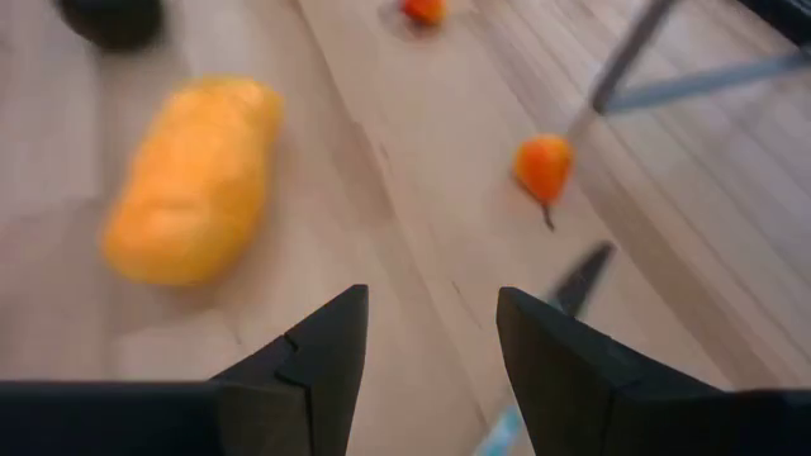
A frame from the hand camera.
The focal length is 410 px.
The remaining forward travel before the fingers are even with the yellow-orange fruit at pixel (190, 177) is 6.0 centimetres.
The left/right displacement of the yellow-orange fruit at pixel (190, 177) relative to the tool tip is 9.3 centimetres to the left.
